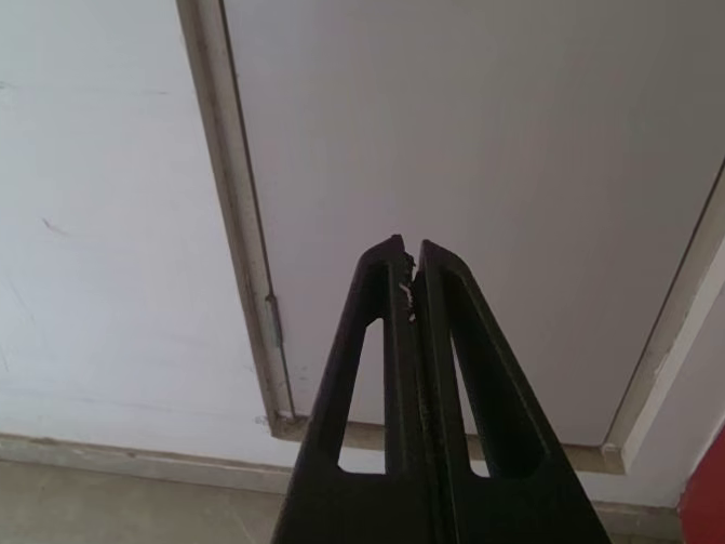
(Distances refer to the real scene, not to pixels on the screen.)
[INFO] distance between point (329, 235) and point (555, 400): 44.0 centimeters
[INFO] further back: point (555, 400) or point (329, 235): point (555, 400)
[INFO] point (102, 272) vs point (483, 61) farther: point (102, 272)
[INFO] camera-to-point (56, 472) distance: 131.3 centimeters
